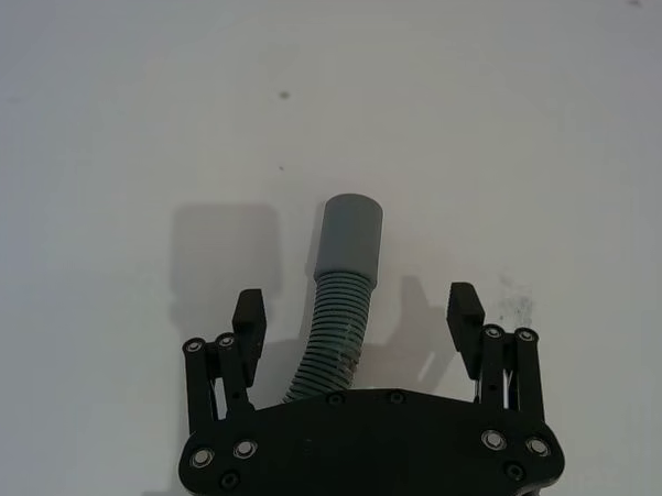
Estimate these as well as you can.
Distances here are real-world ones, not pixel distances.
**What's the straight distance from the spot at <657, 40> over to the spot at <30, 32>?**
0.403 meters

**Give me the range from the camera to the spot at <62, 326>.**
0.197 meters

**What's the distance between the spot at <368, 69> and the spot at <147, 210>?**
0.147 meters

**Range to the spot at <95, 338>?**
0.196 meters

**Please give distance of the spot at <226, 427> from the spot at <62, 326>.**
0.127 meters

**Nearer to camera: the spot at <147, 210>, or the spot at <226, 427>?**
the spot at <226, 427>

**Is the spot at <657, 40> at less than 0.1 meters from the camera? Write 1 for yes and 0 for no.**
0

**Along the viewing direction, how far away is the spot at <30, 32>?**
0.280 meters

